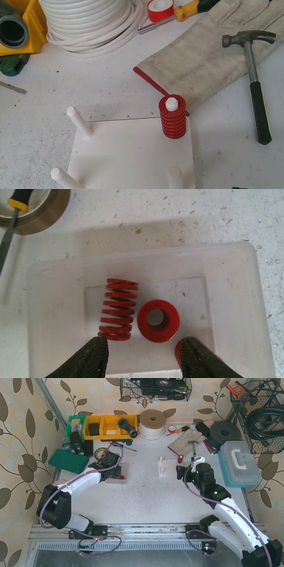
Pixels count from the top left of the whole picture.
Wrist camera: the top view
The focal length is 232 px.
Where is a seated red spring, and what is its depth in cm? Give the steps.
Pixel: (172, 119)
Endpoints: (160, 118), (187, 114)
Apparent span = sqrt((187 - 160)**2 + (118 - 114)**2) = 27 px
Actual span ~ 2.9 cm
Depth = focal length * actual span / apparent span = 232 * 2.9 / 27 = 24.9 cm
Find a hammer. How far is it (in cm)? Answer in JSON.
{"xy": [255, 82], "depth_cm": 28.9}
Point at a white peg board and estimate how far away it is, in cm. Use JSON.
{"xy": [127, 165], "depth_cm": 28.9}
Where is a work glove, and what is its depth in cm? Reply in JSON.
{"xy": [211, 52], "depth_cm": 34.2}
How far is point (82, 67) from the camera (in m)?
0.430
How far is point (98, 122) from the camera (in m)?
0.335
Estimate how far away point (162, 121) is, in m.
0.274
